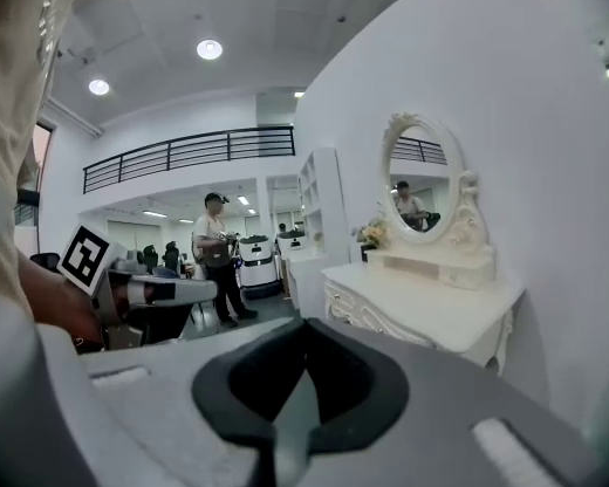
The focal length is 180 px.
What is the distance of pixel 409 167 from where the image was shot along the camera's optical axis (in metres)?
0.904

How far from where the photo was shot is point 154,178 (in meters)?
3.521

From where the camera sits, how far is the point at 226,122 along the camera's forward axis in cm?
385.9

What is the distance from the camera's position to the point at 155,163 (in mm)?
3522

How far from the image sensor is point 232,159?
3.777 meters

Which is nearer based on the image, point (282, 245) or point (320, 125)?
point (320, 125)

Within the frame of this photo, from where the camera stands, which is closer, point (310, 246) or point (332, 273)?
point (332, 273)

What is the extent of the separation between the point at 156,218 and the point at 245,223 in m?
3.186

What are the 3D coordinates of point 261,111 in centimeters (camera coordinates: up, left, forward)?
(365.7, 121.7, 411.6)

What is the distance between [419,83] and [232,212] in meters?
5.573

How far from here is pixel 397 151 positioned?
0.954 m

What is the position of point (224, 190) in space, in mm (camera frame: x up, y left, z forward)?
(1376, 2119, 4299)

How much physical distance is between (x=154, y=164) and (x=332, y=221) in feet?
15.899

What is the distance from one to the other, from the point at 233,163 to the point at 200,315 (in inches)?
130.91

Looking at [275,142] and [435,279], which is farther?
[275,142]

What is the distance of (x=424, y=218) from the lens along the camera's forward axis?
864mm

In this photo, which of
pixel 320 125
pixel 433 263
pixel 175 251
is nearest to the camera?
pixel 433 263

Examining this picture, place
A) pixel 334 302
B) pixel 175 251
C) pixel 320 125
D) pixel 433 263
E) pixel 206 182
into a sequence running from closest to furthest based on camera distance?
pixel 433 263, pixel 334 302, pixel 320 125, pixel 175 251, pixel 206 182

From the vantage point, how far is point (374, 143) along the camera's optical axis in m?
1.165

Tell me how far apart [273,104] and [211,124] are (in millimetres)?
1832

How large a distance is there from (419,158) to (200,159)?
15.173 ft

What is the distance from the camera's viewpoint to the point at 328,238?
6.209 ft

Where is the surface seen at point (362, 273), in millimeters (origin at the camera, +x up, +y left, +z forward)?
(-185, -351, 1046)
